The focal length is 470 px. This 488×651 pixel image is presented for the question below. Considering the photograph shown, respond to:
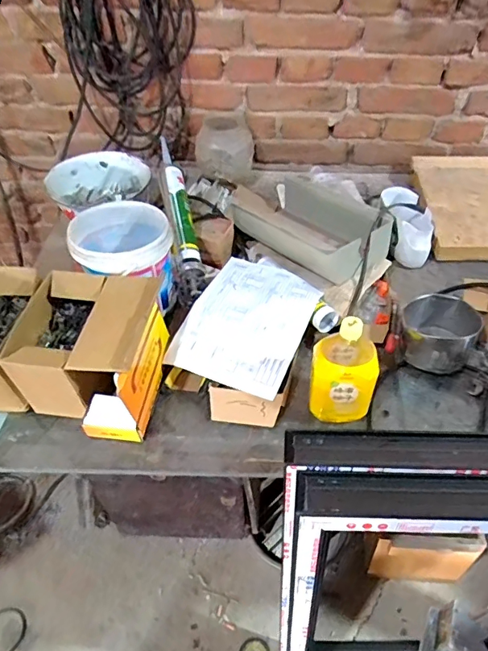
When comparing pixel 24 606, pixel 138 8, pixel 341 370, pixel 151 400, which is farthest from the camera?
pixel 24 606

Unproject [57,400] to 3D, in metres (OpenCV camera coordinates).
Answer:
(-0.299, 0.131, 0.788)

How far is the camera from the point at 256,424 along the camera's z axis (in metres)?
0.772

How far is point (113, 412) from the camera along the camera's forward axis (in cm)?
75.7

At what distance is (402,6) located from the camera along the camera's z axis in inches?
45.09

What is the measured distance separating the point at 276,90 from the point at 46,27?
0.547 metres

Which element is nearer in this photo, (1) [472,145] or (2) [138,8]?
(2) [138,8]

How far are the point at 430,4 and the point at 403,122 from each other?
0.821ft

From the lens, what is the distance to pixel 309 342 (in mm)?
890

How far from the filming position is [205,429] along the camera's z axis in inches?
30.95

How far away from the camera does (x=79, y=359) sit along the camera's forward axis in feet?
2.397

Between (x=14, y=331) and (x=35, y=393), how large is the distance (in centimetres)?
10.7

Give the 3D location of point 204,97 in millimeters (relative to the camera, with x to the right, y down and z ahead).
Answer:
(-89, -562, 1294)

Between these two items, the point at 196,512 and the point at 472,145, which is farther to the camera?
the point at 472,145

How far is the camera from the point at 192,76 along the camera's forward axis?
127.2cm

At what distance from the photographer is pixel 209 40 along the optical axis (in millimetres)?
1223

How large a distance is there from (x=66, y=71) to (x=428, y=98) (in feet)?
2.979

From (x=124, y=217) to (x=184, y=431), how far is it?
17.35 inches

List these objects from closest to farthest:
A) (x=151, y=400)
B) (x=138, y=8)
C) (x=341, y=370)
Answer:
(x=341, y=370) → (x=151, y=400) → (x=138, y=8)

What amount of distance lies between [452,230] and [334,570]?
0.991 meters

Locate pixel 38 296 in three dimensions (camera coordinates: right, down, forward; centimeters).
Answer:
(-34.6, -3.8, 85.6)

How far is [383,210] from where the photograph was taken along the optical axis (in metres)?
1.023

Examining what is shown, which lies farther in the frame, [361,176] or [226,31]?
[361,176]
